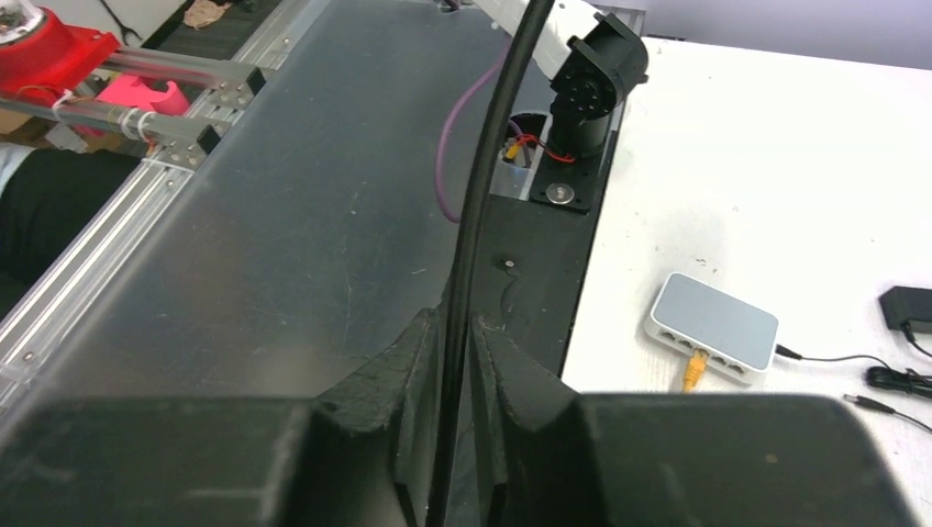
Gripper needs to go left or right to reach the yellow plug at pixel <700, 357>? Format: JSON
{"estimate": "right"}
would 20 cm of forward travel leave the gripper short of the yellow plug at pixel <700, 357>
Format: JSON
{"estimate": false}
